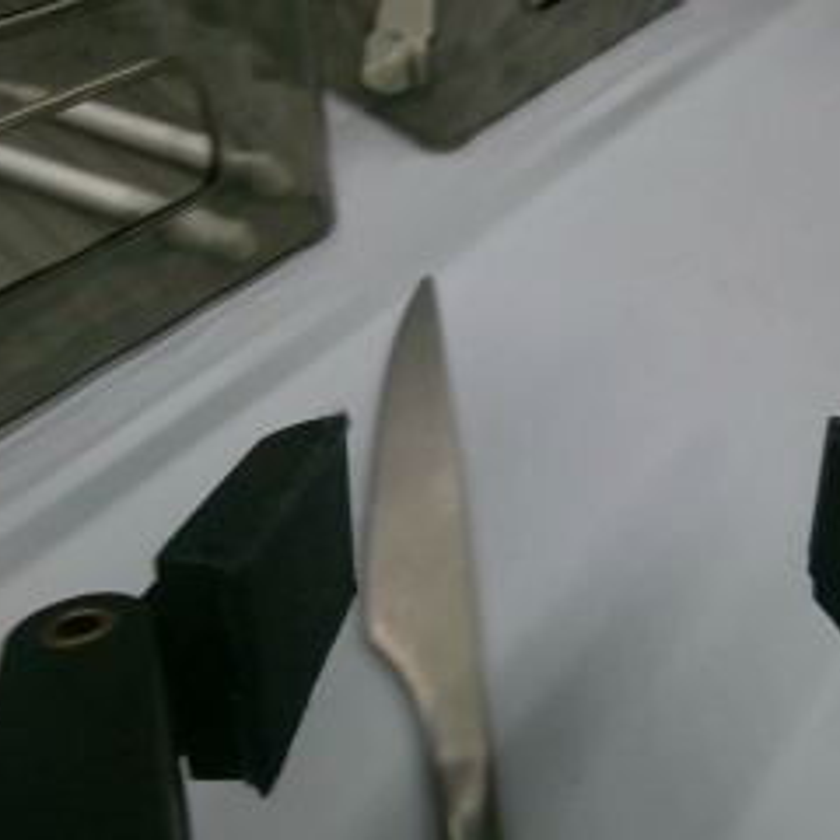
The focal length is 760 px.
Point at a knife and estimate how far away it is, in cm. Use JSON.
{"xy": [421, 628], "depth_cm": 15.0}
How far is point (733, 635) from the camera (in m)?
0.155
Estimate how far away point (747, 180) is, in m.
0.240
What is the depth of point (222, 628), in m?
0.067
